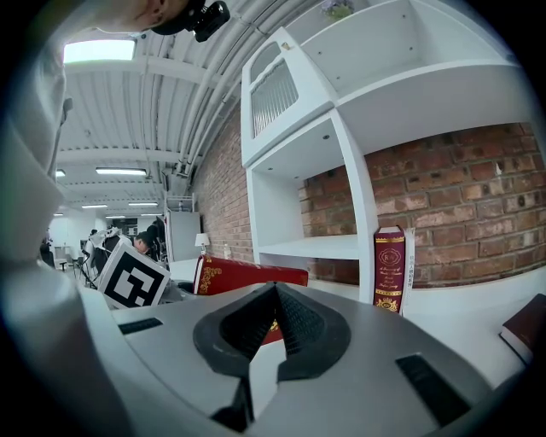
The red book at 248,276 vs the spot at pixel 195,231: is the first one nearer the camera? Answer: yes
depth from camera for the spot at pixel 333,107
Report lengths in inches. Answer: 6.9
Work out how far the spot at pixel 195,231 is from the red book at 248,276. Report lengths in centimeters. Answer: 217.9
